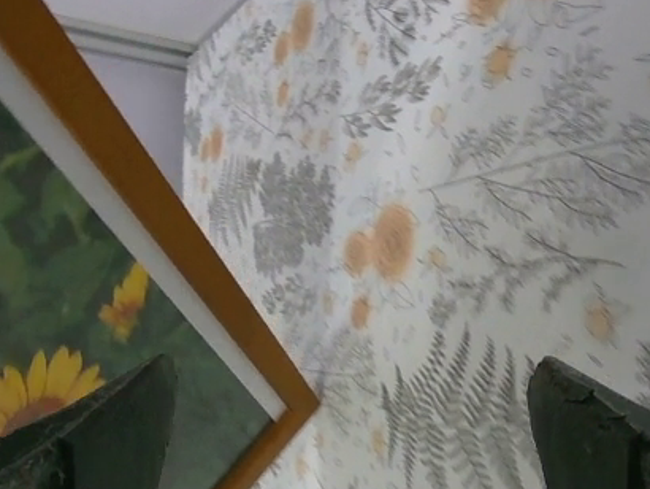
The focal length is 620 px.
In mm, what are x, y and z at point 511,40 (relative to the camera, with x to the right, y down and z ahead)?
(87, -94, 291)

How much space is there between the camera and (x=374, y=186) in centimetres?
39.1

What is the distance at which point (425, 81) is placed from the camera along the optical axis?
0.350 m

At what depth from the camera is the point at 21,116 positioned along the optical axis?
0.705 ft

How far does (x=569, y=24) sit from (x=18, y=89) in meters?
0.212

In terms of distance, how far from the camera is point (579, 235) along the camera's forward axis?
0.247 m

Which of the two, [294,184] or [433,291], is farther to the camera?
[294,184]

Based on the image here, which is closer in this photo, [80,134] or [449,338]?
[80,134]

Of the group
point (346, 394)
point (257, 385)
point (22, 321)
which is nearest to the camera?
point (22, 321)

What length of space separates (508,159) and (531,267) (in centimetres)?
5.3

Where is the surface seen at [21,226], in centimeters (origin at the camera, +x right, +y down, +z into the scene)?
(-11.2, -0.6, 23.6)

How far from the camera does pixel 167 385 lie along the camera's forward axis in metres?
0.145

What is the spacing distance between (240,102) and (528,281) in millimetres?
419

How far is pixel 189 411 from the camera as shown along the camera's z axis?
1.113 feet

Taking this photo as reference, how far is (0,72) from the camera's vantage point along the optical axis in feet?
0.670

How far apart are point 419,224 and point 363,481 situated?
167 millimetres

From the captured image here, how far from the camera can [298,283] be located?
481 millimetres

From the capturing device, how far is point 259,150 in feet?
1.874

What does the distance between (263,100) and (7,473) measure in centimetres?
50.8

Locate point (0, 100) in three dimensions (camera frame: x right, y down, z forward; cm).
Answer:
(-10.5, -4.6, 21.1)

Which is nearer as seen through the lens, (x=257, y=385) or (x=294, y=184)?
(x=257, y=385)

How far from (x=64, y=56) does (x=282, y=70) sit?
332 millimetres

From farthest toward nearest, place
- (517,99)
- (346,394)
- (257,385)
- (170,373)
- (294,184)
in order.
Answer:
1. (294,184)
2. (346,394)
3. (257,385)
4. (517,99)
5. (170,373)
